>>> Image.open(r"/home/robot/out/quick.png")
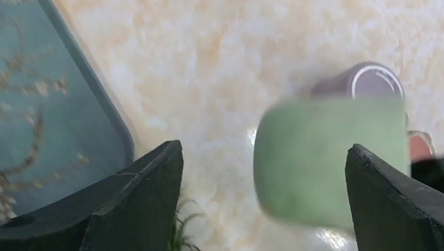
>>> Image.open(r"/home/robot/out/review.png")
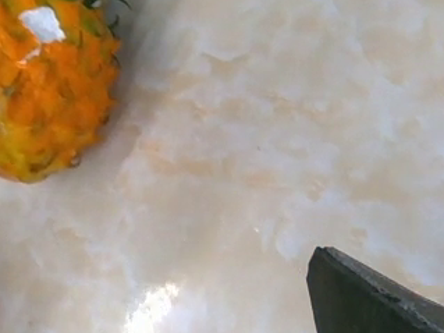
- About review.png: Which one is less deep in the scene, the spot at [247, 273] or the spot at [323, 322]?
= spot at [323, 322]
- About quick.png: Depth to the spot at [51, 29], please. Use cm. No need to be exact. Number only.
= 43
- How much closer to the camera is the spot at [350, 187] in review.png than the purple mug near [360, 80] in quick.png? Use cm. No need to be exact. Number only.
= 14
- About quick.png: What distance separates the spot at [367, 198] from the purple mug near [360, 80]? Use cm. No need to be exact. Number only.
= 33
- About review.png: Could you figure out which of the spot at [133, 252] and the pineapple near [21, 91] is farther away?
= spot at [133, 252]
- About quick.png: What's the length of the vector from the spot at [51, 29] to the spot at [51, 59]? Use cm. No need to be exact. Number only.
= 3
